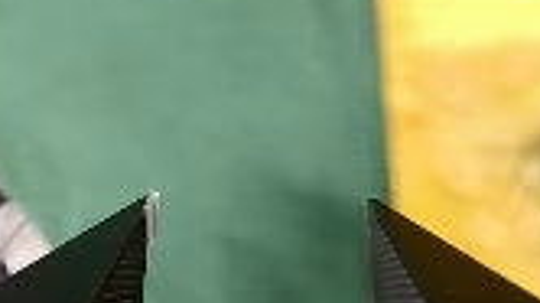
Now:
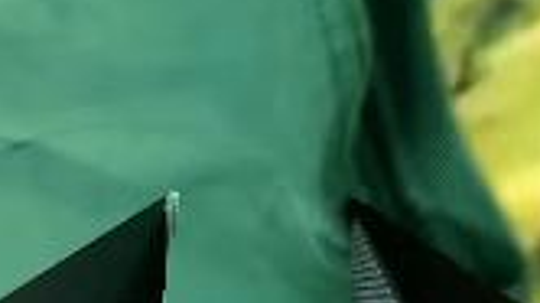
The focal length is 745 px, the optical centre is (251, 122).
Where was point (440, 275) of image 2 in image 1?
on the gripper
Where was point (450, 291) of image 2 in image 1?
on the gripper
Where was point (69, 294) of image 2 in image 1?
on the gripper
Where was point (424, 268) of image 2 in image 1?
on the gripper
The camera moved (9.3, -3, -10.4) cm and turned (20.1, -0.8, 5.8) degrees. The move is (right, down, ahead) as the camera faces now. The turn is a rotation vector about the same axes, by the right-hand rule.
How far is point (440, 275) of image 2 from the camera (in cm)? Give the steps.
In image 1: it moves with the camera, so can't triangulate
Estimated depth ~ 16.9 cm
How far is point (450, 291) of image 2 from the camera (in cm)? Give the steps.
In image 1: it moves with the camera, so can't triangulate
Estimated depth ~ 16.1 cm
